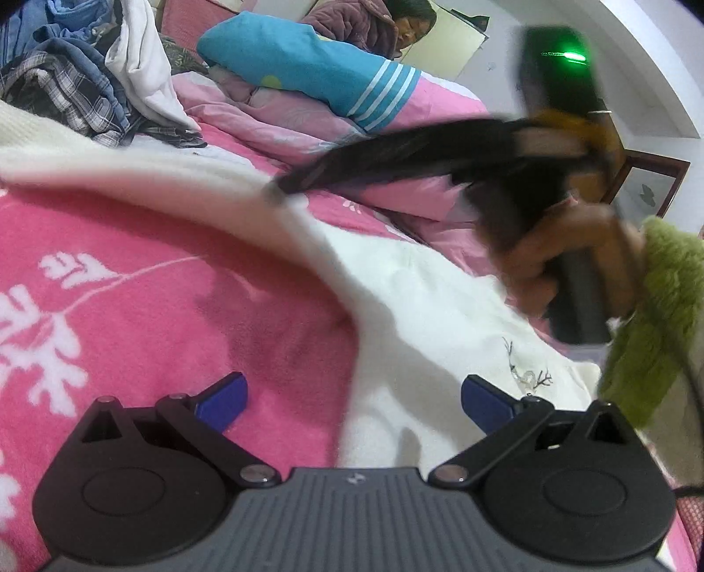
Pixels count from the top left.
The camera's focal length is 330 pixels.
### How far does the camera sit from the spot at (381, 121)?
532mm

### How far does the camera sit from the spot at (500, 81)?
1908mm

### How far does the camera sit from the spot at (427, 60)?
1678mm

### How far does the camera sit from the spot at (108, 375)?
99mm

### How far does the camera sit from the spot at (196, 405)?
91mm

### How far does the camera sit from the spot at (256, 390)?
142mm

